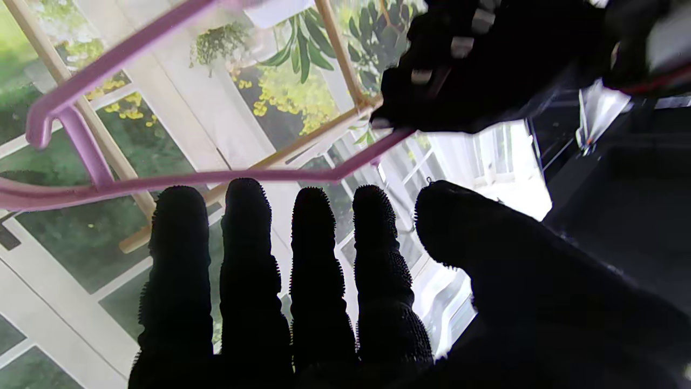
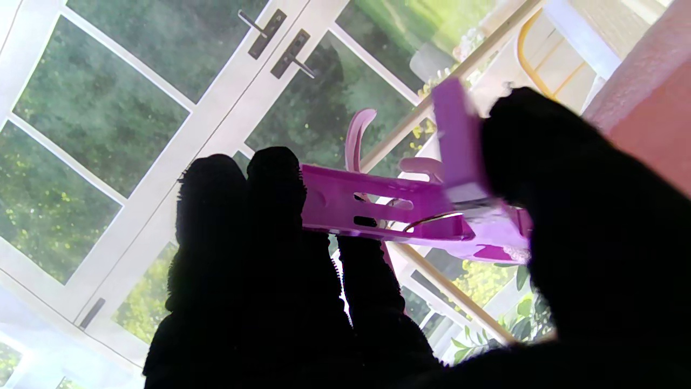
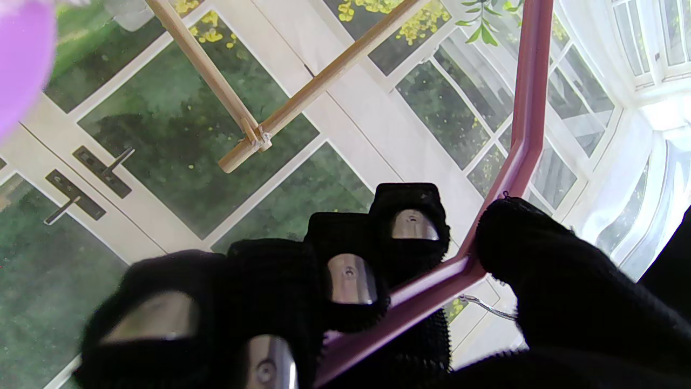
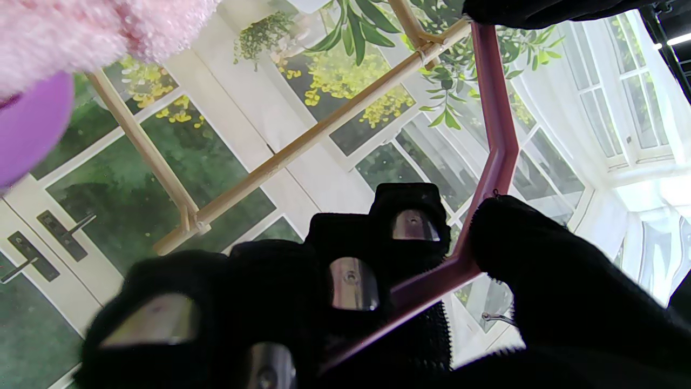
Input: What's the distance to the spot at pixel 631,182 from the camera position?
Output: Roughly 65.4cm.
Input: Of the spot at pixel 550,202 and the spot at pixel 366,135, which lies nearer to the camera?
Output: The spot at pixel 366,135, by the look of it.
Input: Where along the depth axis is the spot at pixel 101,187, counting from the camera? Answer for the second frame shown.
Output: That's 45.5cm.
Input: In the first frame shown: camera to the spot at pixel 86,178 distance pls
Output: Depth: 39.3cm.
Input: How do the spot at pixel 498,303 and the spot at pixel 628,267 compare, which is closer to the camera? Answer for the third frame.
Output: Pretty sure it's the spot at pixel 498,303.
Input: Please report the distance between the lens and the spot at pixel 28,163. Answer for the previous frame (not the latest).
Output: Maybe 33.4cm.
